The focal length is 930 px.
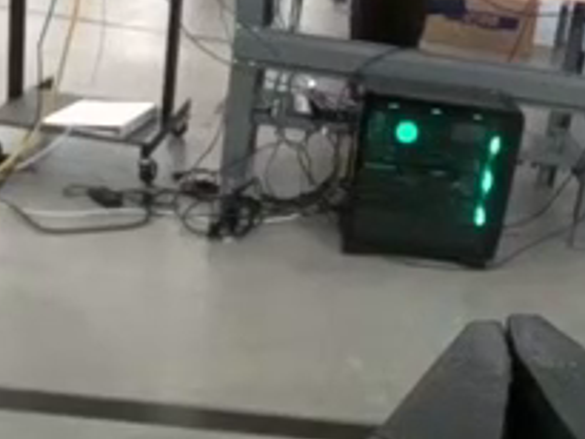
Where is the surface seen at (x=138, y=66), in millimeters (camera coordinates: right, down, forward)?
(-603, -616, 3819)

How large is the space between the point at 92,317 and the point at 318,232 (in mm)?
809

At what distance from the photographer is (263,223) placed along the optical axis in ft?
9.143

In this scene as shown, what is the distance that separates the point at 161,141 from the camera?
3036 mm

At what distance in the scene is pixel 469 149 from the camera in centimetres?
256.1

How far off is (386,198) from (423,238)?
0.163 m

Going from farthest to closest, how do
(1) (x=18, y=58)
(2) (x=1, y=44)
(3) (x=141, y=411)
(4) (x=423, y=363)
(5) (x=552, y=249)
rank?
(2) (x=1, y=44) → (1) (x=18, y=58) → (5) (x=552, y=249) → (4) (x=423, y=363) → (3) (x=141, y=411)

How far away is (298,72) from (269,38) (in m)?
0.129

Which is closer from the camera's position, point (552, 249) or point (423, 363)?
point (423, 363)

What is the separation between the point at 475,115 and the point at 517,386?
2506mm

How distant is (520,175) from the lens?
10.723ft

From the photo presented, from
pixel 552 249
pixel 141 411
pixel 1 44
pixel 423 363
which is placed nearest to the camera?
pixel 141 411

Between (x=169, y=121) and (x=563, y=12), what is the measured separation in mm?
1342

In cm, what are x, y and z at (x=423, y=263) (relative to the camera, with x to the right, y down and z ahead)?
(38.4, 12.6, 264.4)

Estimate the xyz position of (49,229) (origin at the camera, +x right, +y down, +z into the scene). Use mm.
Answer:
(-637, 25, 2586)

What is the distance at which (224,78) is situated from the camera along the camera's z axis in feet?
12.698

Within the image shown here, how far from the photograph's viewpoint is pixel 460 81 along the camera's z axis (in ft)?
8.492

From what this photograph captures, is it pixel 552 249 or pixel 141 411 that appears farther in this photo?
pixel 552 249

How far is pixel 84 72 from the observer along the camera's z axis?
3640 millimetres

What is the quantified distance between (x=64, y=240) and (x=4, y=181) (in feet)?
1.451

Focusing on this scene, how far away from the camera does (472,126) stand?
99.86 inches

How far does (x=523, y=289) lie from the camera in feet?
8.356
